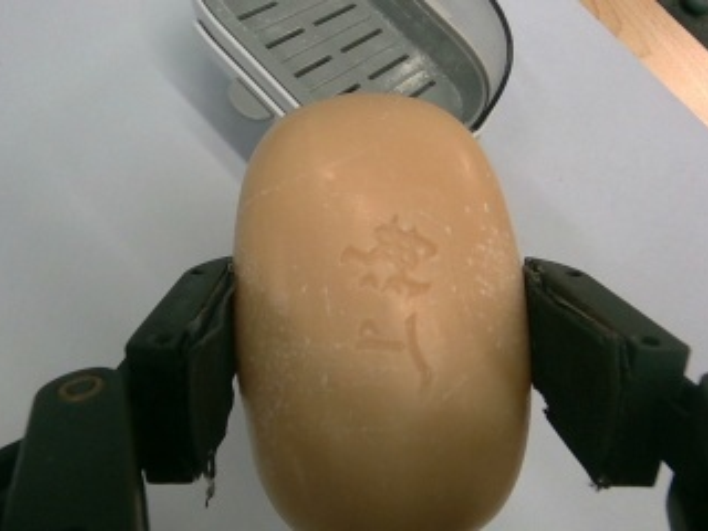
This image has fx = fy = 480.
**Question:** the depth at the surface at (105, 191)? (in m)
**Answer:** 0.203

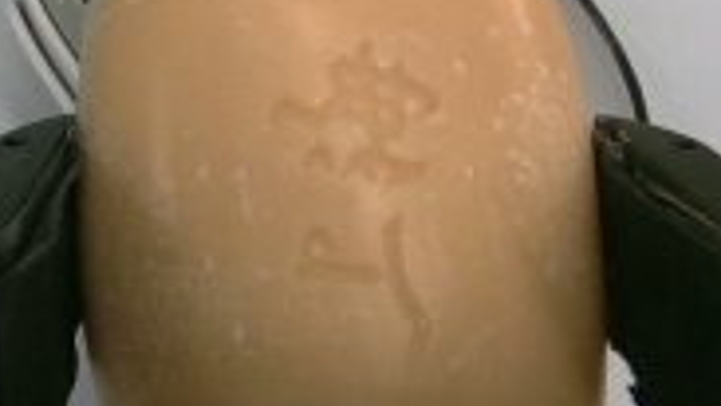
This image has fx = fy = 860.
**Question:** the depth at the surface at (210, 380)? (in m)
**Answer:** 0.077

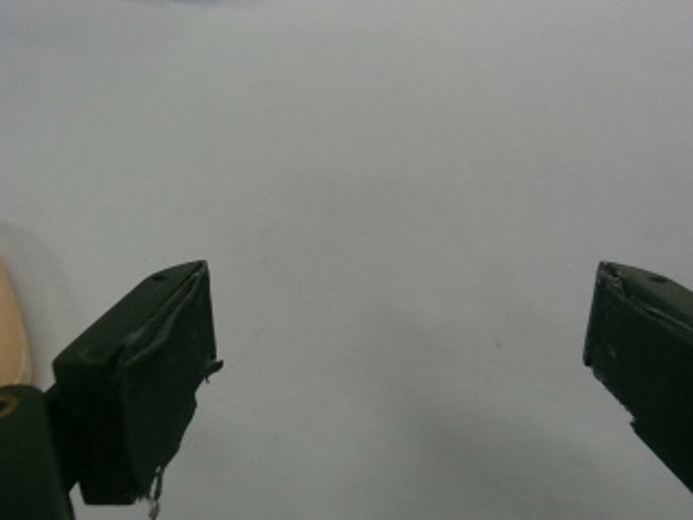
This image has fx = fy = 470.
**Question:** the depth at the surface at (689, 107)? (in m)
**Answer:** 0.217

